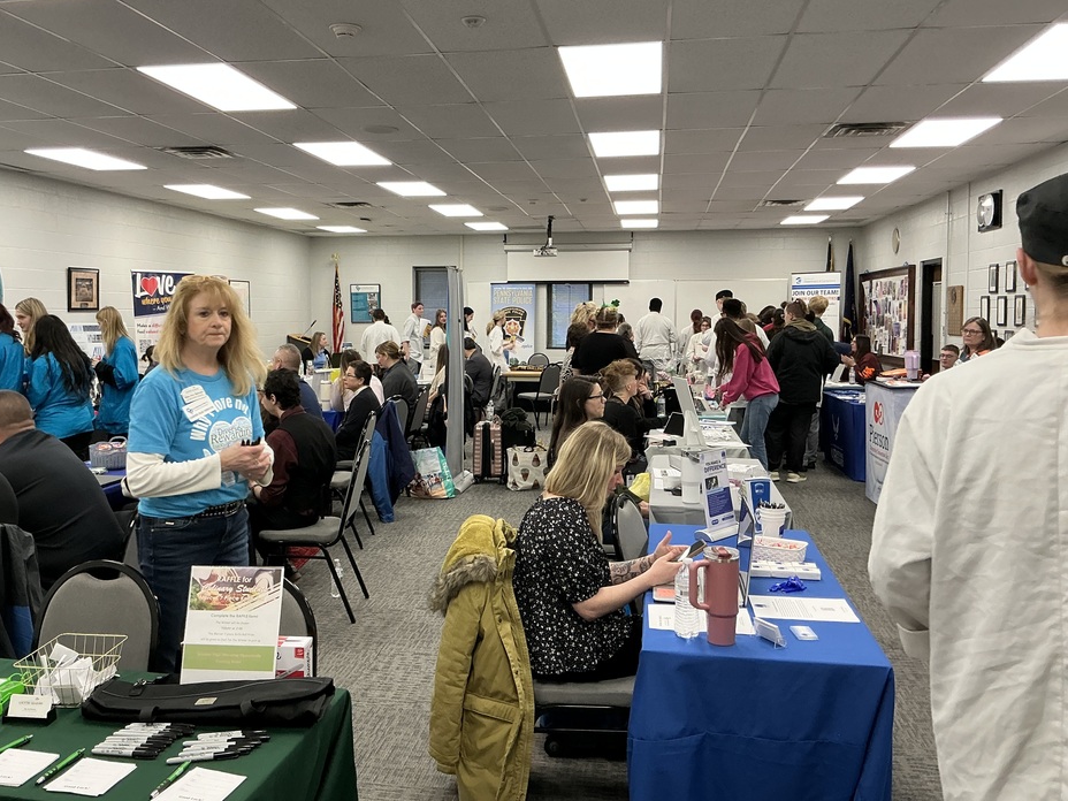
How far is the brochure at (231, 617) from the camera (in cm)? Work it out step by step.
Opposite edges: (231, 566), (231, 681)
True size ≈ 26.0 cm
Size in the image = 681 - 566 = 115 px
Focal length ≈ 950 px
Depth = focal length × true size / size in the image = 950 × 26.0 / 115 = 214.8 cm
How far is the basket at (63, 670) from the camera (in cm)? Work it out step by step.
Opposite edges: (33, 694), (122, 635)
True size ≈ 24.3 cm
Size in the image = √((122 - 33)² + (694 - 635)²) = 107 px
Depth = focal length × true size / size in the image = 950 × 24.3 / 107 = 215.7 cm
